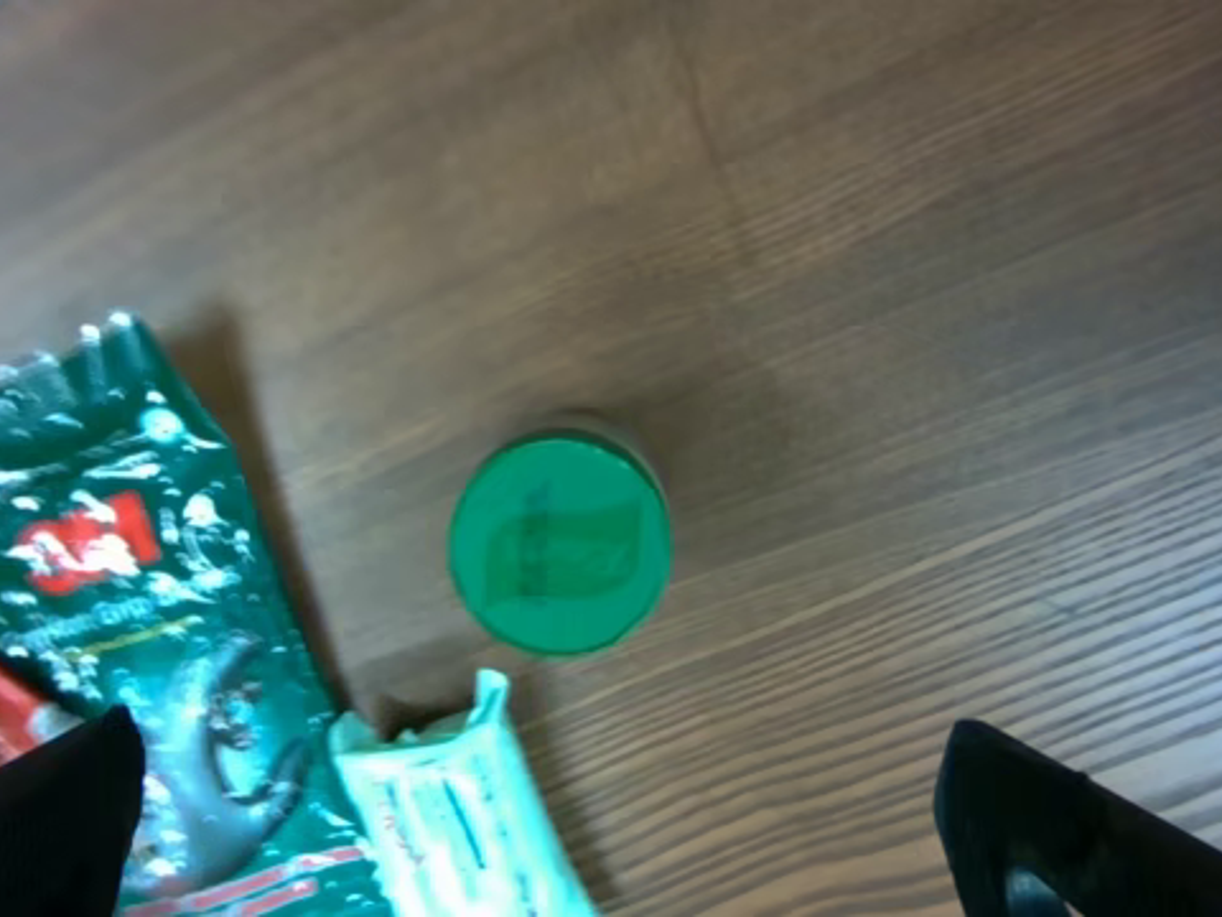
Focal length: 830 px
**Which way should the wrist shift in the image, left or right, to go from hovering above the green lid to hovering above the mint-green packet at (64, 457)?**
left

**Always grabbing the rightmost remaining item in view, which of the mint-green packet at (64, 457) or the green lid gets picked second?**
the mint-green packet

